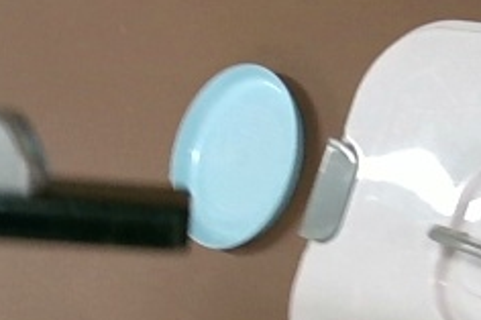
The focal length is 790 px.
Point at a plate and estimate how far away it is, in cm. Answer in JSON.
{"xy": [237, 155], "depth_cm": 77.8}
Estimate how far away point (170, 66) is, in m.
0.906
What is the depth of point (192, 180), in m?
0.819
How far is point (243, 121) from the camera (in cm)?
78.1
